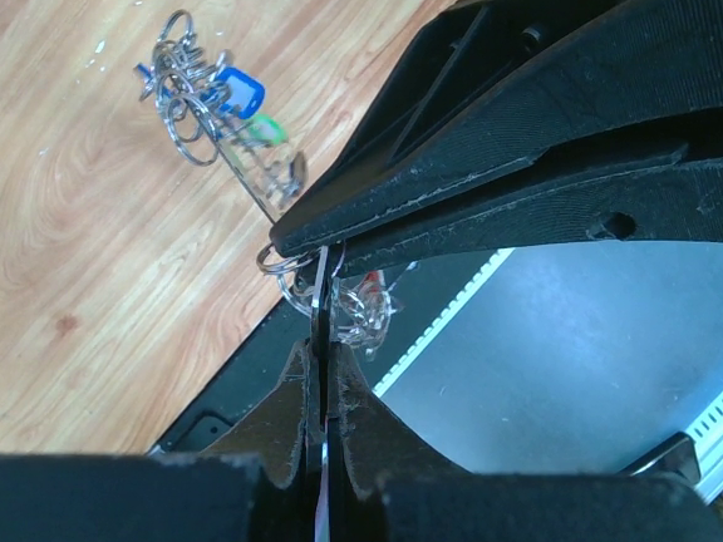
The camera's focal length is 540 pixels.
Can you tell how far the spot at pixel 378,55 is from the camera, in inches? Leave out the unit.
16.0

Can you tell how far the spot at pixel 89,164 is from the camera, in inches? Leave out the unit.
14.4

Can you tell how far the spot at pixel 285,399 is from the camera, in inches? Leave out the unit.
3.9

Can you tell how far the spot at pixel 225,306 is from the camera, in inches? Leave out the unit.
16.7

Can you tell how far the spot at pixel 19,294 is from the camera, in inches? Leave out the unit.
14.7

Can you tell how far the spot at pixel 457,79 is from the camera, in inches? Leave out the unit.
5.3

